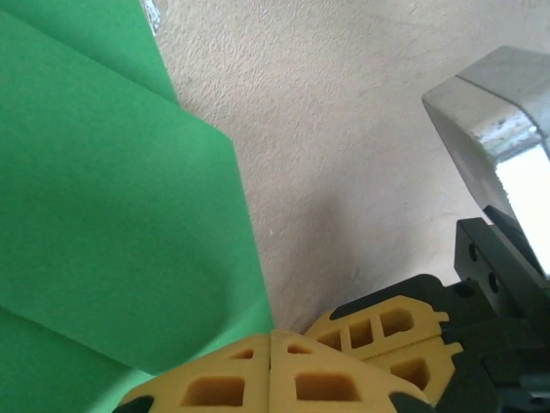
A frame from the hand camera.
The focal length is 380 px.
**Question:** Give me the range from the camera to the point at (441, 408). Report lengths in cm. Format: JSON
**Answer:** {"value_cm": 9}

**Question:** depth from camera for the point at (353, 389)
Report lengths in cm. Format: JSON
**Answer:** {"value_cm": 7}

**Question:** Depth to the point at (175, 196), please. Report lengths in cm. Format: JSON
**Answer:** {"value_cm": 9}

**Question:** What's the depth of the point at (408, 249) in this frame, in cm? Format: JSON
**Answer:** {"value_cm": 18}

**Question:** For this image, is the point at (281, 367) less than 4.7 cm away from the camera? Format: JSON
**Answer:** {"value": false}

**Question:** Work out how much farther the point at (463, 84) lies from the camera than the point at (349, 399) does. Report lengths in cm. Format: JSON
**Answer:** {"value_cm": 2}

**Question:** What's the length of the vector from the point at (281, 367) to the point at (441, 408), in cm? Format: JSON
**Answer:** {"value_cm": 4}

